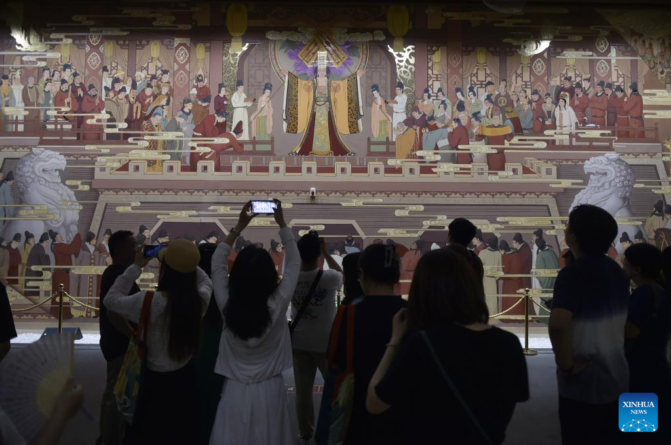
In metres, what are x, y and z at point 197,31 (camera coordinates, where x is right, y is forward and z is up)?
(-2.50, 10.38, 3.46)

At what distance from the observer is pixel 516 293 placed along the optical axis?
9992 millimetres

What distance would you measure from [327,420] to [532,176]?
8.51m

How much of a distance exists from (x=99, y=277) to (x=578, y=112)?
9.04 meters

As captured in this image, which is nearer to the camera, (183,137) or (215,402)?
(215,402)

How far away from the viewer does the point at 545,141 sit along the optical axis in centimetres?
1041

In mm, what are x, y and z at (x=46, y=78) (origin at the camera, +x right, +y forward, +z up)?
(-5181, 10250, 2576)

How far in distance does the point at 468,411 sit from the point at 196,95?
9.43 metres

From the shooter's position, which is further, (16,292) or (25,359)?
(16,292)

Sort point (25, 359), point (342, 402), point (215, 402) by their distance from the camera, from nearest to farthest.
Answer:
point (25, 359) → point (342, 402) → point (215, 402)

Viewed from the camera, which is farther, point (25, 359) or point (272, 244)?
point (272, 244)

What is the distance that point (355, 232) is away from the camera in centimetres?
1016

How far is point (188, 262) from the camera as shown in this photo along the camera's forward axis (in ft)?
9.69

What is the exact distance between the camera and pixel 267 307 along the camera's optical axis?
2959 mm

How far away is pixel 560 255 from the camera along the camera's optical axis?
10117mm

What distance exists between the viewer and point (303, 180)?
10195 mm

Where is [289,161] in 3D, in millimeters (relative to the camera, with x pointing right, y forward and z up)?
(-826, 10234, 1084)

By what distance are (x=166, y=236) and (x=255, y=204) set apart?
6.68 meters

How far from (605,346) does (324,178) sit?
7.72 metres

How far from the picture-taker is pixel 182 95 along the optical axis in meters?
10.3

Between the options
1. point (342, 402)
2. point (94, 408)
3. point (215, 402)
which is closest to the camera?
point (342, 402)

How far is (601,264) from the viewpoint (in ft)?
9.08

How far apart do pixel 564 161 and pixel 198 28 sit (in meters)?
7.06
